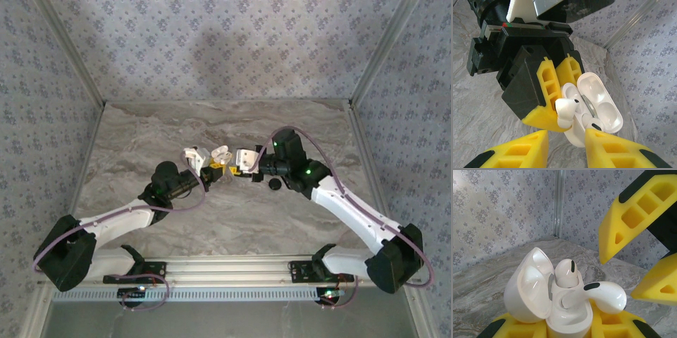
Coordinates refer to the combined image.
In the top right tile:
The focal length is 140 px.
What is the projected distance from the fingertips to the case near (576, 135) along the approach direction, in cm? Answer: Looks like 0.8 cm.
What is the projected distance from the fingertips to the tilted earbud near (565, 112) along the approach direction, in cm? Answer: Looks like 0.7 cm.
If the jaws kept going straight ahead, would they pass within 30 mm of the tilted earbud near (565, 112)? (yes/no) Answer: yes
